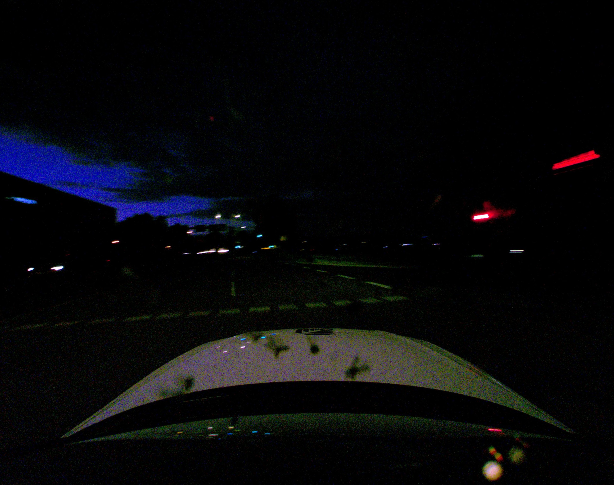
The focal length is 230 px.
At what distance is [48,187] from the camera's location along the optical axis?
46.7 meters

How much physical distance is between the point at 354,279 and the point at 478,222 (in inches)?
311

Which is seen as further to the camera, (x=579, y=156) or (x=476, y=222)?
(x=476, y=222)

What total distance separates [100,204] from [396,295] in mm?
83061

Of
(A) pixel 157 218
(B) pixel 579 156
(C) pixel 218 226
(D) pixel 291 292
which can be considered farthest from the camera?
(A) pixel 157 218

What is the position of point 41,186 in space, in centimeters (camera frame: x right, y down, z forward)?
(-5305, -1053, 4523)

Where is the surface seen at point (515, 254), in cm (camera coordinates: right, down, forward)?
(1258, 82, 1418)

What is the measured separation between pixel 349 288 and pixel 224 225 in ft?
178

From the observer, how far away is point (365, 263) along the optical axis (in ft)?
50.6

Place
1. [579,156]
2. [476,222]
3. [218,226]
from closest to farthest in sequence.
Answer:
[579,156], [476,222], [218,226]

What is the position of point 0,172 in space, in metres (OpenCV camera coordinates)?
(-50.90, -11.15, 37.62)

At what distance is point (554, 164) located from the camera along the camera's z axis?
4.10 meters

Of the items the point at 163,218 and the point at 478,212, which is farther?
the point at 163,218

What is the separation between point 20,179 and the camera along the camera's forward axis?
4091cm

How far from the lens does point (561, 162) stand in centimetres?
418

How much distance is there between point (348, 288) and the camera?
7667 millimetres

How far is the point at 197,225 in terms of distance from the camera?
5558 cm

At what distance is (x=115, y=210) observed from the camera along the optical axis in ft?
229

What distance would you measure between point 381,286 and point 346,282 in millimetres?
1519

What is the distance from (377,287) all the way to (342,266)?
8.48 metres

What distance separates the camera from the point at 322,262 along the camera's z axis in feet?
60.3

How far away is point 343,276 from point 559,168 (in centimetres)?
785

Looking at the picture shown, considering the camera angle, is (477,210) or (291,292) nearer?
(291,292)
